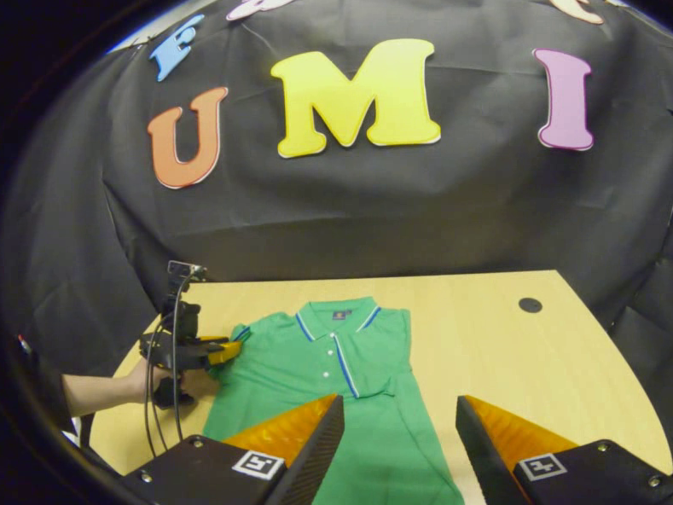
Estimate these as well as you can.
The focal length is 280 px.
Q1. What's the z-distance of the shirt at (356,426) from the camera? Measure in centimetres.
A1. It's 31.1 centimetres away.

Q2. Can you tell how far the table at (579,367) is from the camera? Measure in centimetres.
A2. Somewhere near 27.5 centimetres.

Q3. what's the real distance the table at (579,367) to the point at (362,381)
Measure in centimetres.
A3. Roughly 37.5 centimetres.

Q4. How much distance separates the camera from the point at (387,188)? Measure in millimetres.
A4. Estimated at 558 millimetres.

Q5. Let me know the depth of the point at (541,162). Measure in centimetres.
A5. 42.9 centimetres.

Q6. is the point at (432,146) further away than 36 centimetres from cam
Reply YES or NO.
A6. YES

